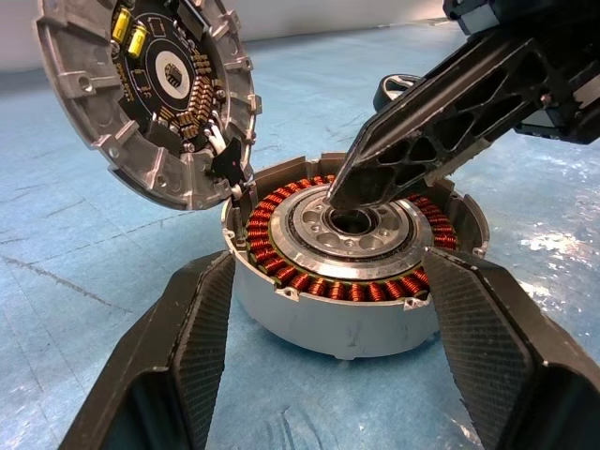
Q1. Judging by depth only, is point (210,67) nearer to the viewer than the motor housing seen at (350,281)?
[a] Yes
[b] No
A1. b

Q2. Is point (76,75) nearer to the camera than point (530,307), or the other way round?
[a] point (530,307)
[b] point (76,75)
A2. a

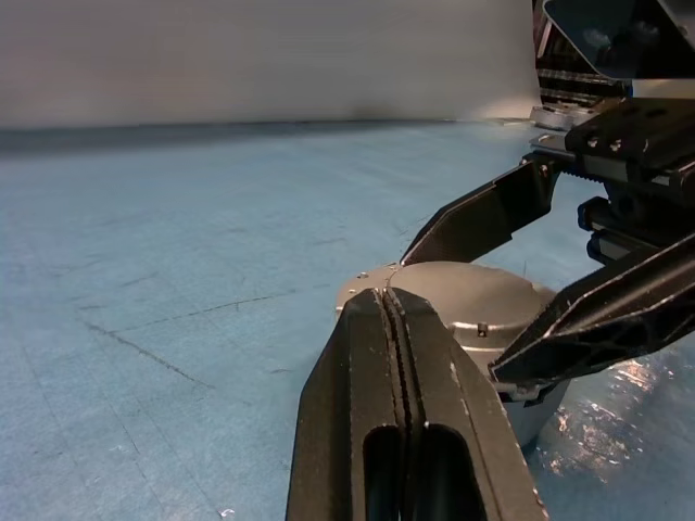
Q3. Judging by depth only, is point (52,379) nearer to the viewer than the grey puck seen at (479,309)?
[a] No
[b] Yes
A3. a

Q4. Is point (161,363) nearer to the camera than point (52,416), or the other way round?
[a] point (161,363)
[b] point (52,416)
A4. b

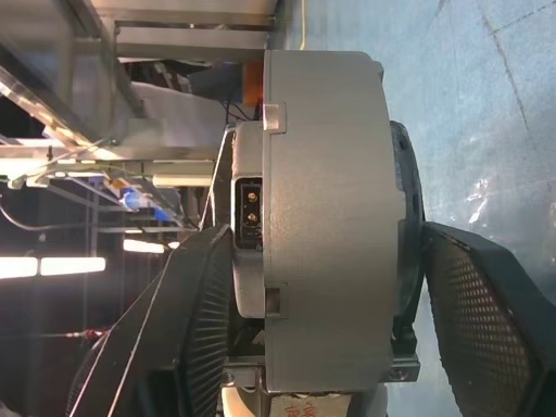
Q5. Judging by depth only, is point (181,356) nearer to the viewer than the housing seen at (325,222)?
[a] Yes
[b] No
A5. a

Q6. Is point (470,114) nearer to the camera than point (270,235), or the other way round?
[a] point (470,114)
[b] point (270,235)
A6. b

